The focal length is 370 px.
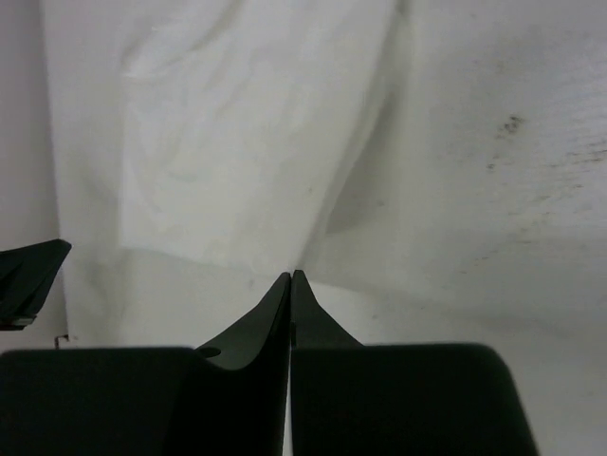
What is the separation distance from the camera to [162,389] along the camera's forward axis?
0.032 metres

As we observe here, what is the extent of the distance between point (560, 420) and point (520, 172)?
0.101 metres

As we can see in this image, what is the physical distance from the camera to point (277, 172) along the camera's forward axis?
251mm

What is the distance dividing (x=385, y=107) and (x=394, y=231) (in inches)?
2.50

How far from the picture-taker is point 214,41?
28.6cm

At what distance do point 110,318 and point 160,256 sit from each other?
0.196 m

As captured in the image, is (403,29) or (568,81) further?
(403,29)

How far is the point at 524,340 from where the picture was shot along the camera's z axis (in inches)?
6.13

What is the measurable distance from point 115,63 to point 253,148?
27.5 cm

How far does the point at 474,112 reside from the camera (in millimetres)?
161

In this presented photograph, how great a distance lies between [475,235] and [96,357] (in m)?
0.163

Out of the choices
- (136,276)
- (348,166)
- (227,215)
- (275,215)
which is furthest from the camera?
(136,276)

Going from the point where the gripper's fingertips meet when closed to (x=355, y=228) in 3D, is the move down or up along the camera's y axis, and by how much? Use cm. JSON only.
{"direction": "up", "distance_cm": 2.1}

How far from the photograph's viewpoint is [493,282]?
6.38 inches

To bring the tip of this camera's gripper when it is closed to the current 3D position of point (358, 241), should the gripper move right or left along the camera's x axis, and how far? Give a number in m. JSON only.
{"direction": "right", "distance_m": 0.035}

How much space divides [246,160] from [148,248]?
194 millimetres

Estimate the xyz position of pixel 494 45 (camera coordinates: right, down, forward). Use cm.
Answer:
(7.9, -7.7, 15.3)

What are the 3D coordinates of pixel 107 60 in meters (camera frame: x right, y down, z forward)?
(-0.235, -0.203, 0.438)

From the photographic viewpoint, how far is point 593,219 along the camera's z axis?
136mm

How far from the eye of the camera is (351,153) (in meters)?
0.208

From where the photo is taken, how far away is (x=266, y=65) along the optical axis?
24.9 centimetres

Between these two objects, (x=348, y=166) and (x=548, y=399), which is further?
(x=348, y=166)

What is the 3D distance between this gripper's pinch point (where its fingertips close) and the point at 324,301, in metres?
0.088

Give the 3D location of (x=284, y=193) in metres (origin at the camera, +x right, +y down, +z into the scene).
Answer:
(-0.014, -0.025, 0.248)

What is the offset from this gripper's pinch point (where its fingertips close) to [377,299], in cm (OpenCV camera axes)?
(4.4, 1.8, 5.5)

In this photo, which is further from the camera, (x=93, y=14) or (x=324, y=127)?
(x=93, y=14)

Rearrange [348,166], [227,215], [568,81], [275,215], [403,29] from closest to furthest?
[568,81] → [403,29] → [348,166] → [275,215] → [227,215]
